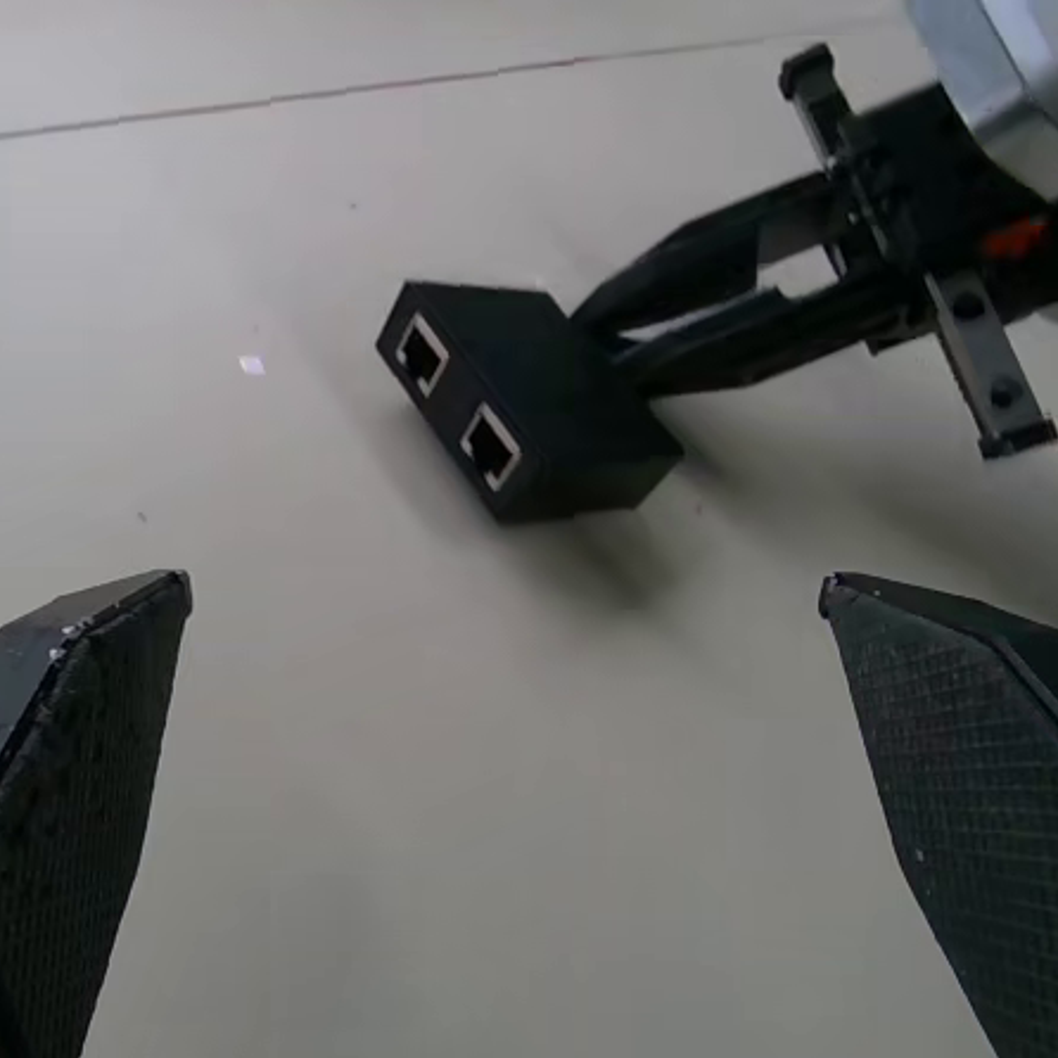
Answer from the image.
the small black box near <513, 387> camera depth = 19.0 cm
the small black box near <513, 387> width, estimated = 6.1 cm
